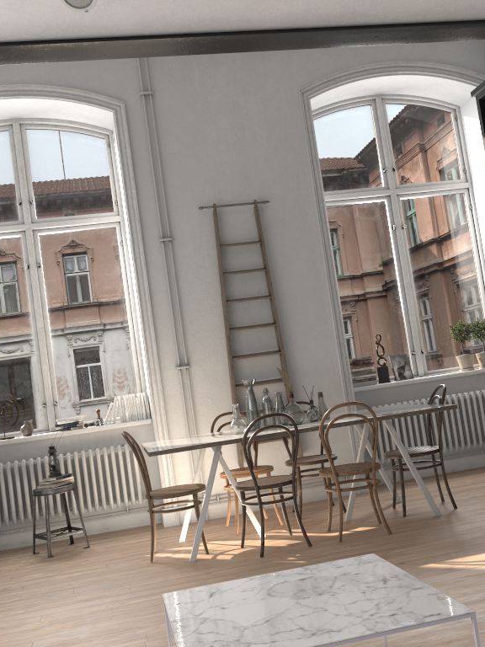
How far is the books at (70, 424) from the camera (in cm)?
676.8
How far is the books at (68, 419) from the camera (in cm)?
678.4
